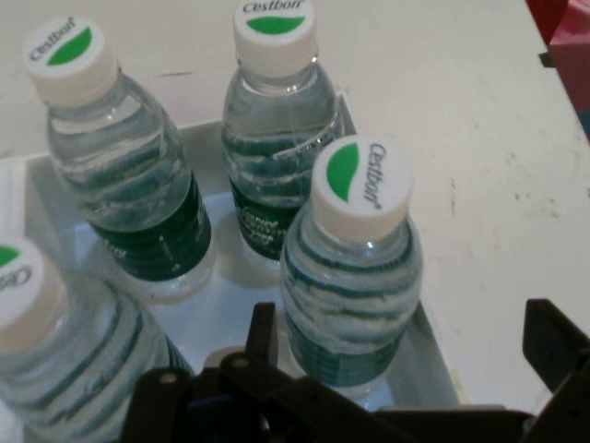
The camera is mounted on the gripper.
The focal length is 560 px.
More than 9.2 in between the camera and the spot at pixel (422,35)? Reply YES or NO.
YES

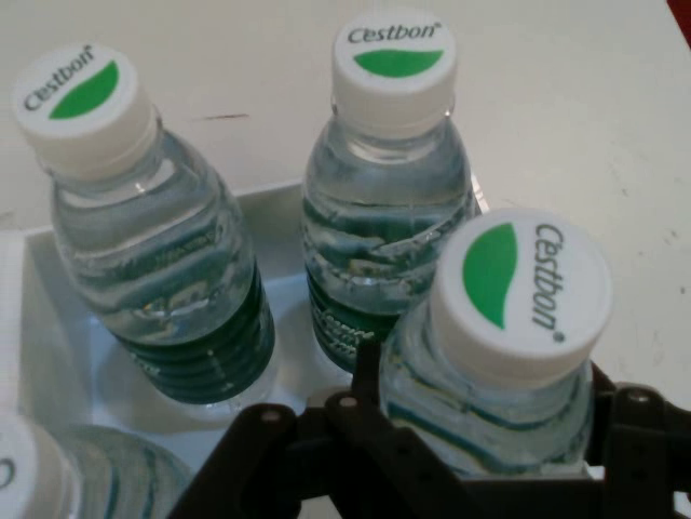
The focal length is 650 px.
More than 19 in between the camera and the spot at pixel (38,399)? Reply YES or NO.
NO

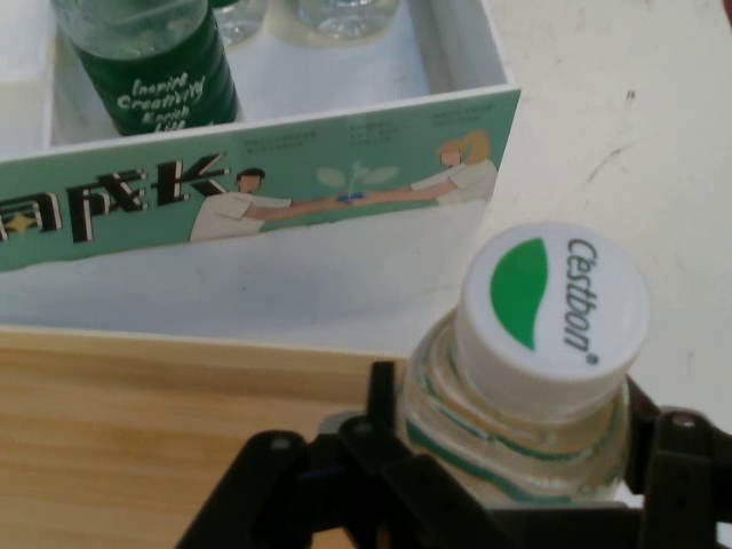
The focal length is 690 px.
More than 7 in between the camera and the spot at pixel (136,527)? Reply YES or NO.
YES

